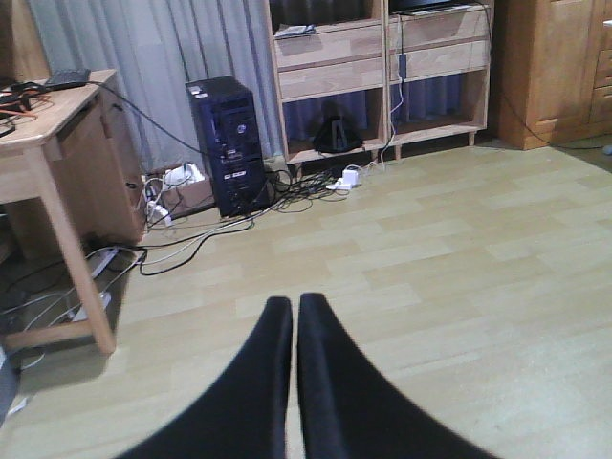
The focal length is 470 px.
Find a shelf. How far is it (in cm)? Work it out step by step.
Pixel: (330, 80)
Edge pixels: (276, 84), (488, 73)
Span in the image = sqrt((488 - 276)^2 + (84 - 73)^2) = 212 px
Real span: about 117.4 cm
Depth = focal length * real span / span in the image = 470 * 117.4 / 212 = 260.3 cm
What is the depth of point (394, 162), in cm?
271.9
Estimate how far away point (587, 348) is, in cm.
130.0
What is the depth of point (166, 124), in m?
2.76
